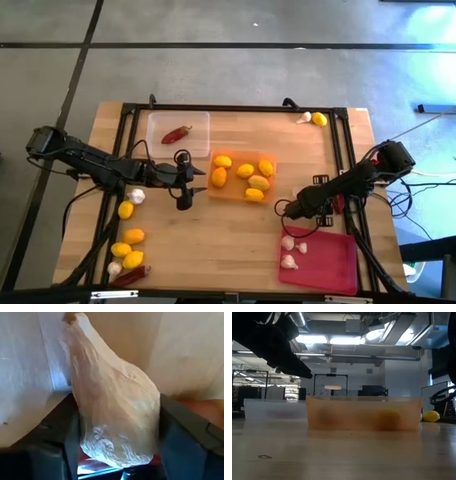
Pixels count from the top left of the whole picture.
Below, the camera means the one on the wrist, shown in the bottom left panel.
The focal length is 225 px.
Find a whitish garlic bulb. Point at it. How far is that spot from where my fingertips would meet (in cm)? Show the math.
Where the fingertips would meet: at (116, 406), depth ≈ 10.9 cm
Whitish garlic bulb: at (112, 407), depth ≈ 8.4 cm
Forward = object depth − fingertip depth = 8.4 − 10.9 = -2.5 cm
Right of the fingertips ≈ -0.4 cm
Down from the fingertips ≈ -0.4 cm
Distance = √(forward² + right² + down²) = √((-2.5)² + (-0.4)² + (-0.4)²) = 2.6 cm
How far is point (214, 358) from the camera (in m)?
0.119
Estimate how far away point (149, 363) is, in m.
0.111
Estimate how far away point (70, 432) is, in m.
0.072
